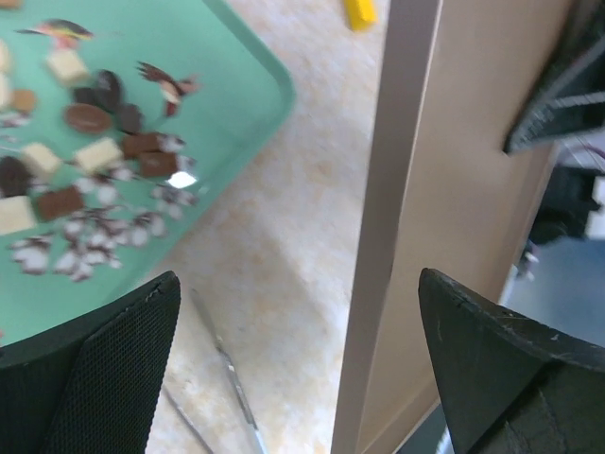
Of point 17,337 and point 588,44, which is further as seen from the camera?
point 17,337

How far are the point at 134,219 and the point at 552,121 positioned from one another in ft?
1.102

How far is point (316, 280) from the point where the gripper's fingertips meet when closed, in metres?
0.315

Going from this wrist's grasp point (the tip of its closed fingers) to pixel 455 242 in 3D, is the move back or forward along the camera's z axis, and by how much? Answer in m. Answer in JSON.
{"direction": "forward", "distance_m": 0.081}

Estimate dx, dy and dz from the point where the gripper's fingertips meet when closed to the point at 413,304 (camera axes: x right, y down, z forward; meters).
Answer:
(0.060, 0.022, 0.069)

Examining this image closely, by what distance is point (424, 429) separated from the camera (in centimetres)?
49.7

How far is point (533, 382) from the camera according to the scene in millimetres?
77

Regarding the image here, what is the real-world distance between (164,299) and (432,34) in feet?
0.384

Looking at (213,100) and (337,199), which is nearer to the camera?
(213,100)

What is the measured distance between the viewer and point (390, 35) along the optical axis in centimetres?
13.3

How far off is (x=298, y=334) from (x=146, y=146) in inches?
9.65

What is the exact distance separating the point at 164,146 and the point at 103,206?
81mm

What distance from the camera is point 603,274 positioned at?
72.8 centimetres

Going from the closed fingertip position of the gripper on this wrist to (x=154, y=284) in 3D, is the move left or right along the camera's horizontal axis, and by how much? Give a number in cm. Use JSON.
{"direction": "left", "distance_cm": 4.5}

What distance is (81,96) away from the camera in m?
0.357

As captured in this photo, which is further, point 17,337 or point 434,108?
point 17,337

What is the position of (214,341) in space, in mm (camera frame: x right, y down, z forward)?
(-87, 112, 398)

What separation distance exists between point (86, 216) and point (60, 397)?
319mm

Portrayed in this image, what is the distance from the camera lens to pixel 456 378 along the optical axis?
11.4cm

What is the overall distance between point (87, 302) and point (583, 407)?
1.204 feet

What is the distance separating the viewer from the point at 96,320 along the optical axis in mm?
97

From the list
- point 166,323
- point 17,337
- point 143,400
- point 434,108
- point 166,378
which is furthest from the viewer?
point 166,378

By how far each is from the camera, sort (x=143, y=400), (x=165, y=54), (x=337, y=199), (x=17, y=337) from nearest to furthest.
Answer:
(x=143, y=400) < (x=17, y=337) < (x=165, y=54) < (x=337, y=199)

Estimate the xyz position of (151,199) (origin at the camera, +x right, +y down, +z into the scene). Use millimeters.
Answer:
(-142, -26, 384)

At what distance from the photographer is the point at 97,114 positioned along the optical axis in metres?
0.353

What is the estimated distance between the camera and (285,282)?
1.450 ft

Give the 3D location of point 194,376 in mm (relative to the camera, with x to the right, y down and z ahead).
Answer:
(-103, 142, 385)
